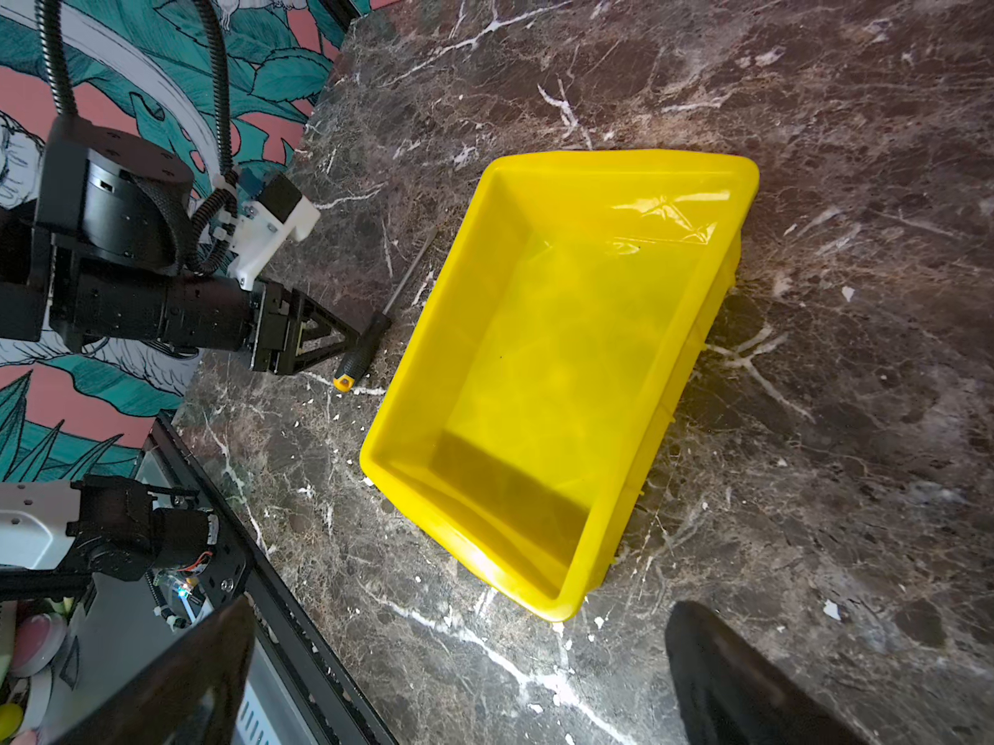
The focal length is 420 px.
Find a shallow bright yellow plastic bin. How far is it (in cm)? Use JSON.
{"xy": [587, 275], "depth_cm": 32.4}
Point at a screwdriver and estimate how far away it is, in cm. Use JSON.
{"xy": [355, 363], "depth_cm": 43.3}
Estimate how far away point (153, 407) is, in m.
0.723
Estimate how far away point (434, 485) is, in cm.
33.3
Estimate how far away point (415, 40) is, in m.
0.570
